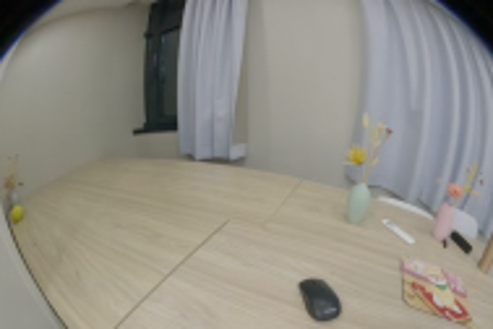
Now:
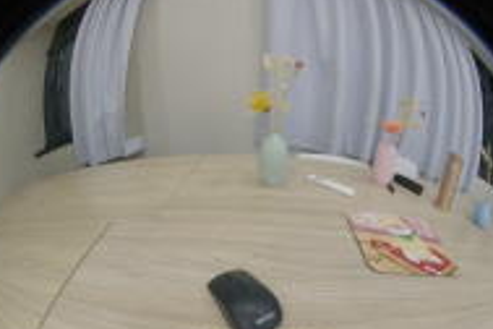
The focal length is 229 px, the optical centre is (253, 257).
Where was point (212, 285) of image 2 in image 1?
[302, 284]
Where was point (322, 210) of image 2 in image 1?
[385, 251]
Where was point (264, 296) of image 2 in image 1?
[333, 299]
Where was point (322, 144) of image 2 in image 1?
[401, 189]
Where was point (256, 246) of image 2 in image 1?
[333, 267]
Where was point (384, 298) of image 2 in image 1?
[407, 323]
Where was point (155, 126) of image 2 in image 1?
[259, 138]
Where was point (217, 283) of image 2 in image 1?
[306, 283]
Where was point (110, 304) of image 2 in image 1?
[228, 279]
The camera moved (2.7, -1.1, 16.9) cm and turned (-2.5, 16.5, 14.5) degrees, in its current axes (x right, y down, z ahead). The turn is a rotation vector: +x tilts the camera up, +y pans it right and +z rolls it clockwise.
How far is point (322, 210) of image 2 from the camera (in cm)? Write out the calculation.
In image 1: (385, 251)
Lens distortion: too large to triangulate
Estimated depth ≈ 47.7 cm
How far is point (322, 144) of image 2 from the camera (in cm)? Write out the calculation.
In image 1: (401, 189)
Lens distortion: too large to triangulate
Estimated depth ≈ 104.8 cm
